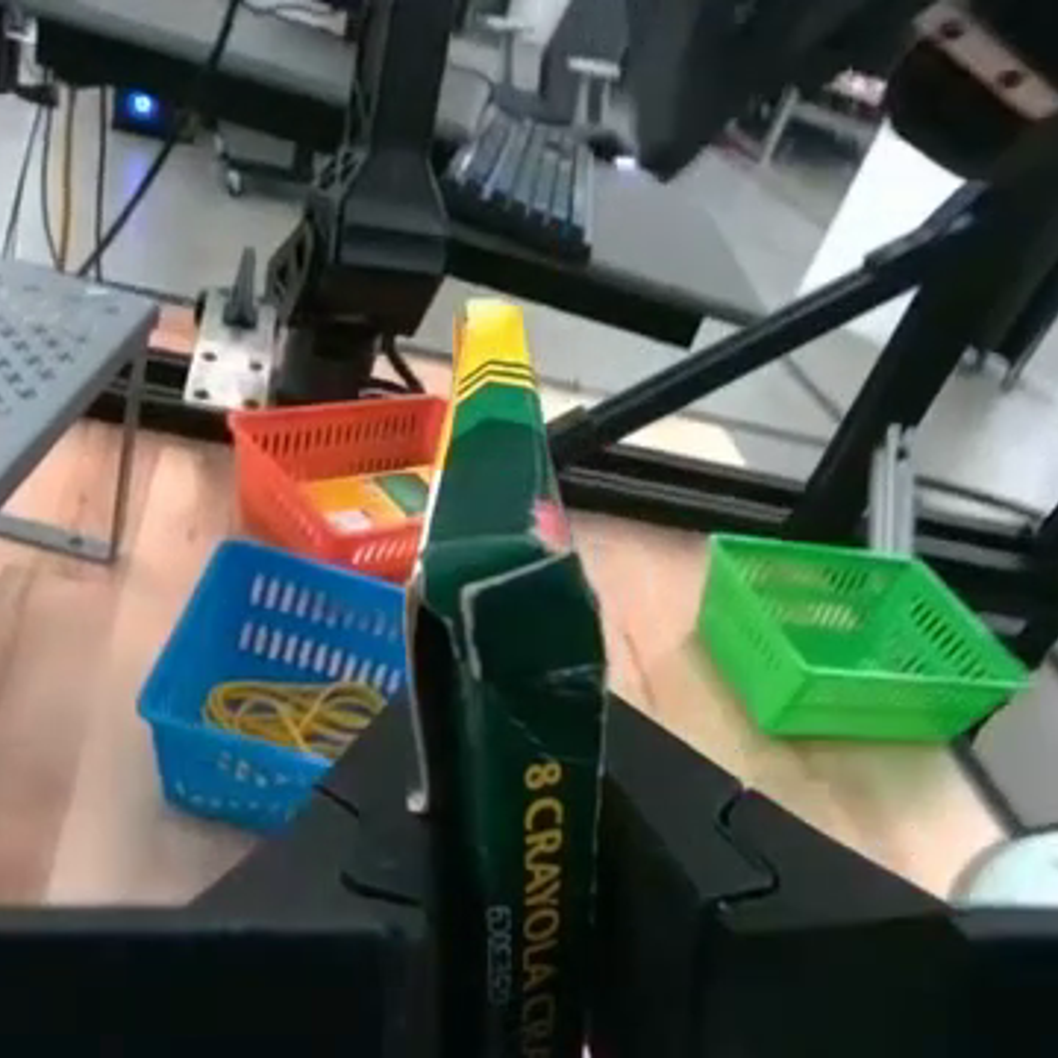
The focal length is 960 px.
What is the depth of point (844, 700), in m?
0.476
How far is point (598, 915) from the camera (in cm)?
7.7
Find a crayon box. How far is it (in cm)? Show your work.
Location: (512, 662)
Endpoints: (412, 680), (603, 680)
Size in the image = 603 - 412 = 191 px
Real size ~ 1.3 cm
Depth = focal length * real size / size in the image = 960 * 1.3 / 191 = 6.5 cm
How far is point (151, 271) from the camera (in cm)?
270.1
